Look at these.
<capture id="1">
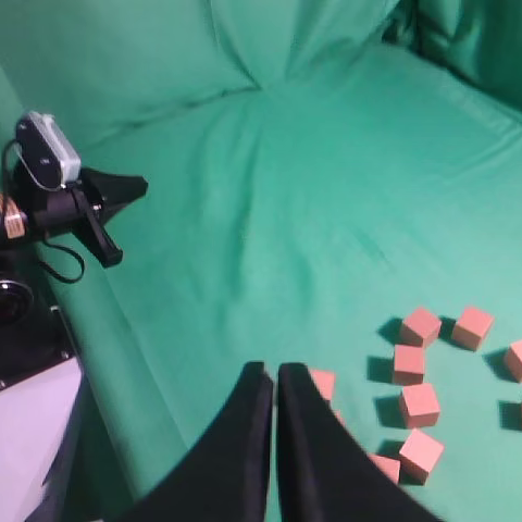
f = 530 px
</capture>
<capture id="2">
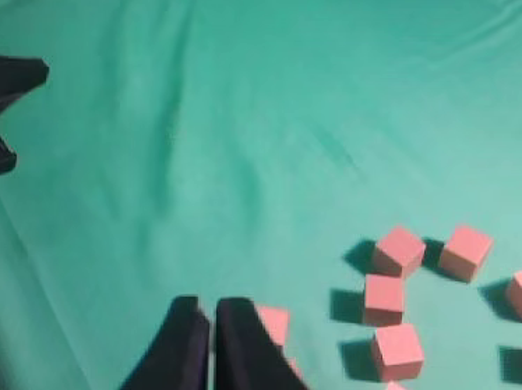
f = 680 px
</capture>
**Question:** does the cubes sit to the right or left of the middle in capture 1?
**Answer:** right

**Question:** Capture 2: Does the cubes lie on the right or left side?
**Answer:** right

